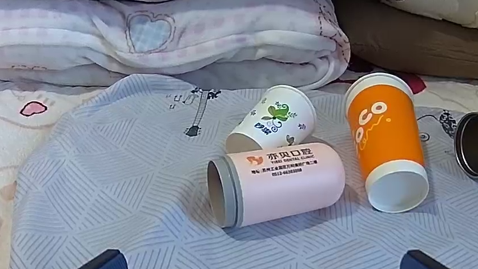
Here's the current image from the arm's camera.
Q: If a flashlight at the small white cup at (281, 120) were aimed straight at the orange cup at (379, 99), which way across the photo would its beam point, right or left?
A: right
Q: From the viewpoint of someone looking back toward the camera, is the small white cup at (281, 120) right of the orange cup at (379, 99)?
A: yes
